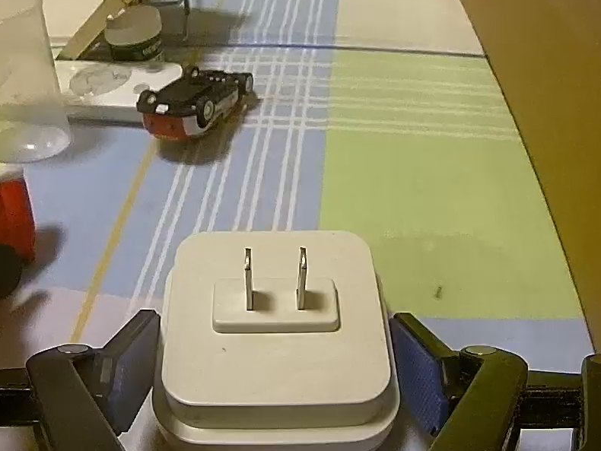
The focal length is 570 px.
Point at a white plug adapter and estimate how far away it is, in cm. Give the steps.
Pixel: (275, 346)
Edges: (160, 347), (390, 347)
Size in the image = 390 - 160 = 230 px
Real size ≈ 5.0 cm
Distance = focal length × real size / size in the image = 570 × 5.0 / 230 = 12.4 cm
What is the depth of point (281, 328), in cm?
12.2
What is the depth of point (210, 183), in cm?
23.0
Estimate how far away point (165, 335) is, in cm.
12.2
